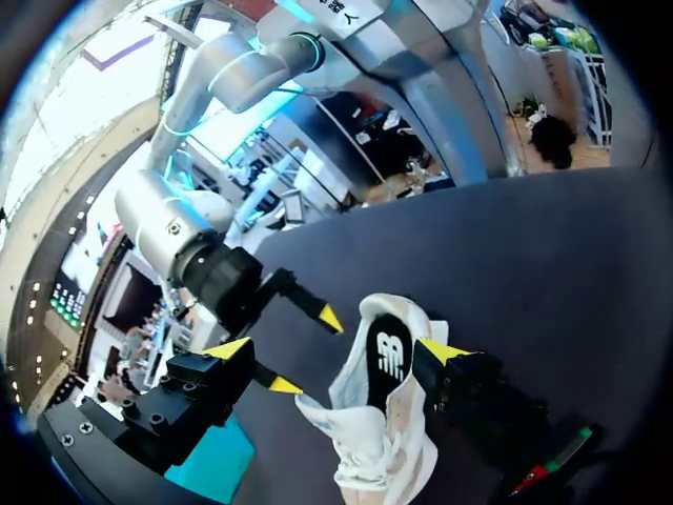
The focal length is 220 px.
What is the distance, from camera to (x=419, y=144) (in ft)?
5.95

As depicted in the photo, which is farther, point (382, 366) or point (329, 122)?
point (329, 122)

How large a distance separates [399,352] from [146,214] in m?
0.34

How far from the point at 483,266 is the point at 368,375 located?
0.22 meters

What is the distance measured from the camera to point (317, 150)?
185.2cm

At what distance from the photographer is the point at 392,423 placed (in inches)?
5.58

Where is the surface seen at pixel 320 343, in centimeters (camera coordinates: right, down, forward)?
(-2.8, 16.4, 40.3)

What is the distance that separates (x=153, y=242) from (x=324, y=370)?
32.9 cm

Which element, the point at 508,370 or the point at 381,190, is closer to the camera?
the point at 508,370

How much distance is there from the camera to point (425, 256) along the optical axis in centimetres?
35.8

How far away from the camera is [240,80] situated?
0.27 meters

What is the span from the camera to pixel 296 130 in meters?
1.74

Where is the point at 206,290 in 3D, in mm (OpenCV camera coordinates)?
(-112, 29, 171)

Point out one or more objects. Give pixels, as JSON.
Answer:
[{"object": "shoe", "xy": [379, 411]}]

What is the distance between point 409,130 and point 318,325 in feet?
5.75

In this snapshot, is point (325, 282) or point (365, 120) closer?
point (325, 282)

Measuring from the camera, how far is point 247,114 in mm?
1141

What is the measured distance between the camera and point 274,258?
0.81m
